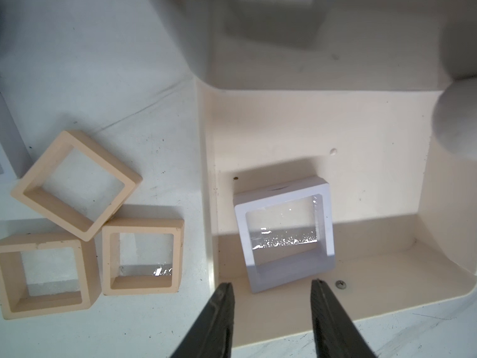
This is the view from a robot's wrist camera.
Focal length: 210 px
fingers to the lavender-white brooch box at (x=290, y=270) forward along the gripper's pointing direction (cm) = 7
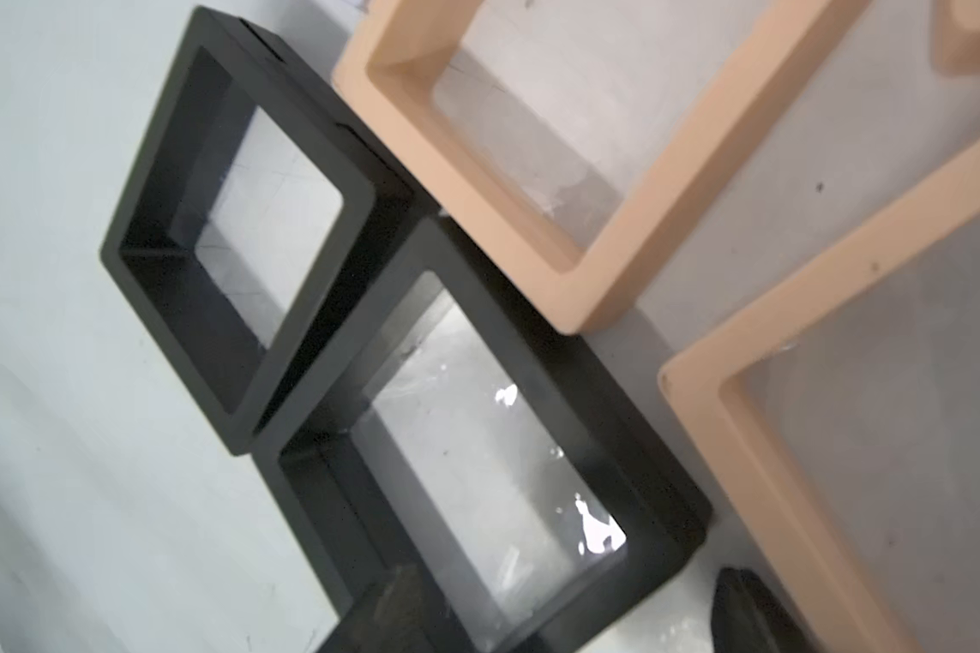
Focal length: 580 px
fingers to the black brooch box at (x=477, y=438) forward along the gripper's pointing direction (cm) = 3
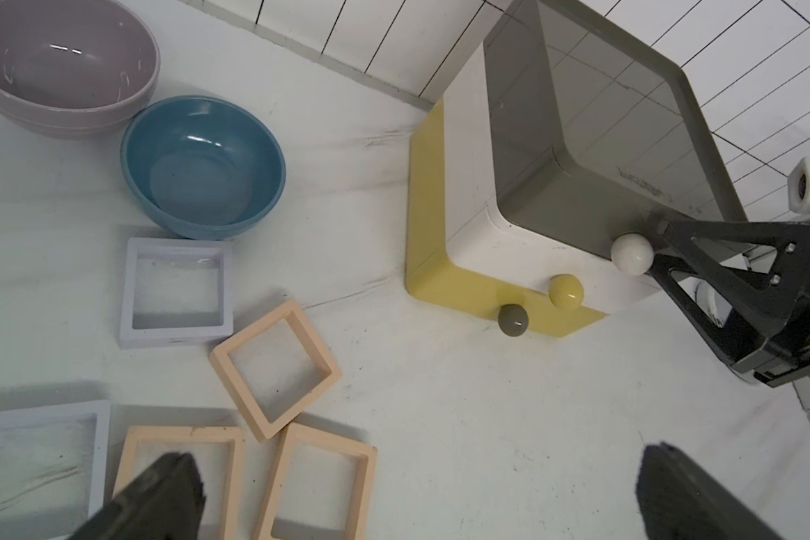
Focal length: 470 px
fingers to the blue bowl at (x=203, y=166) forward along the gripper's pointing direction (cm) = 30
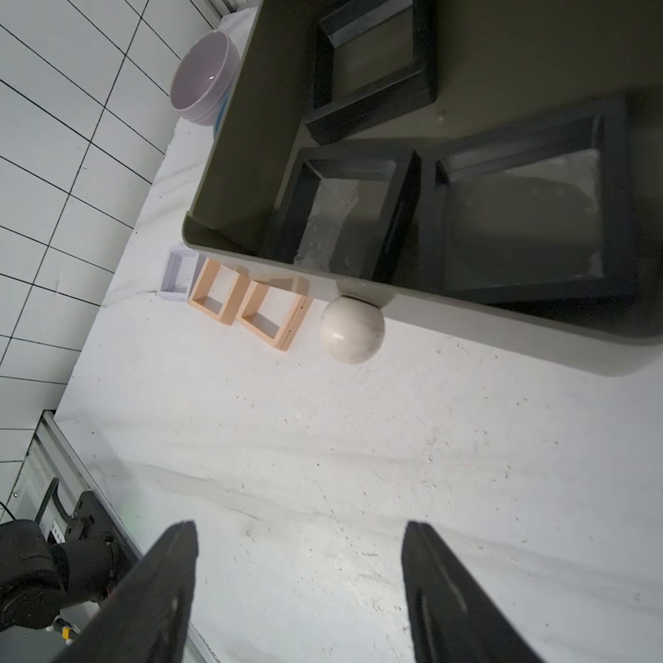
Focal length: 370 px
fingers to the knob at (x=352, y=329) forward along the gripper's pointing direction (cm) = 7
